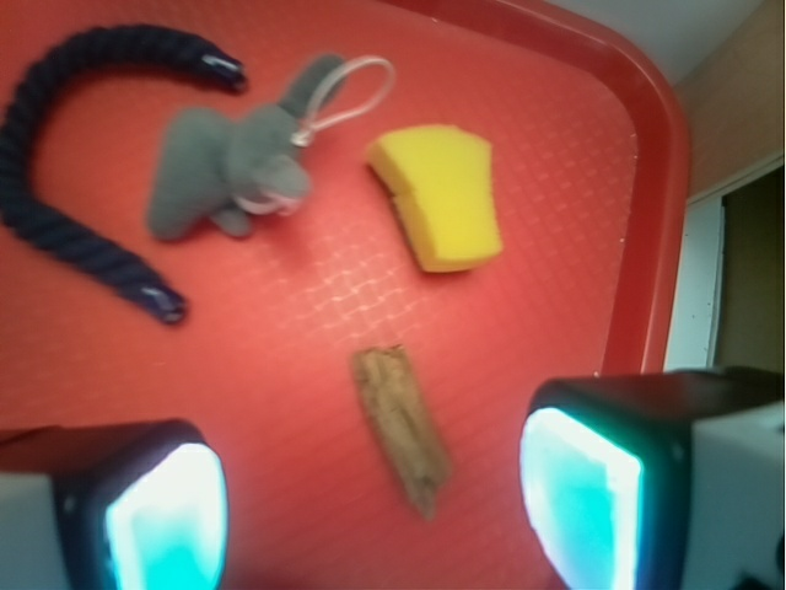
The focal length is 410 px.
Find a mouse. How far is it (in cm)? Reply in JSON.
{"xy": [235, 166], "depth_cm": 13.0}
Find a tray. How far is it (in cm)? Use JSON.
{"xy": [553, 184], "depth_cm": 18.3}
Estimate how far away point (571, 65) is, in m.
0.193
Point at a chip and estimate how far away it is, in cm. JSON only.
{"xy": [402, 425], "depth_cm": 14.1}
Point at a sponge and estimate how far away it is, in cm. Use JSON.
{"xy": [445, 198], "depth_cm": 14.6}
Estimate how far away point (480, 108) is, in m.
0.187
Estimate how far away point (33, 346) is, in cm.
14.9
